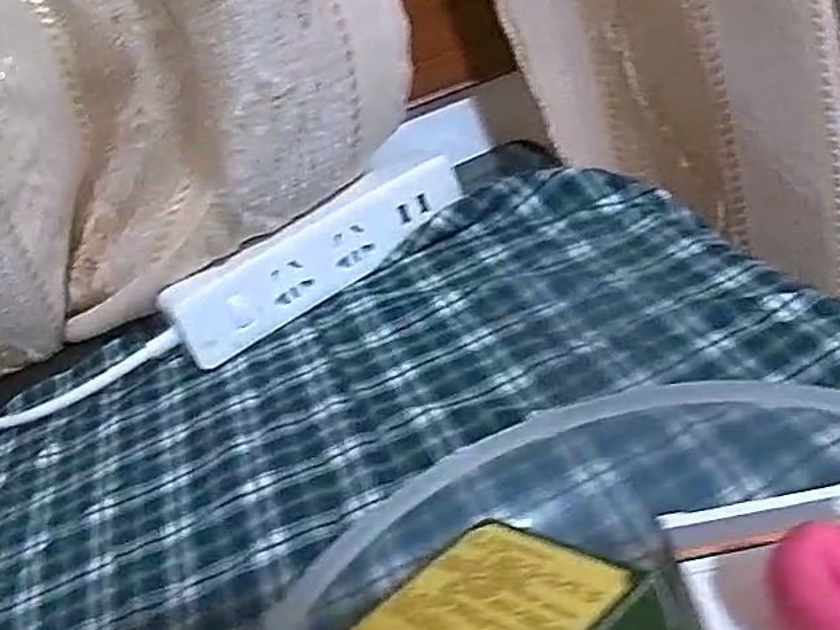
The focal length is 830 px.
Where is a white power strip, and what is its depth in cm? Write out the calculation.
Location: (220, 310)
Endpoints: (296, 221), (337, 292)
Size in the image = sqrt((337 - 296)^2 + (292 - 221)^2) = 82 px
Physical size: about 4.6 cm
Distance = focal length * physical size / size in the image = 830 * 4.6 / 82 = 46.6 cm
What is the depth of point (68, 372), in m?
0.516
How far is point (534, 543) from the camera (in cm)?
21.2
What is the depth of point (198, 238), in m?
0.425
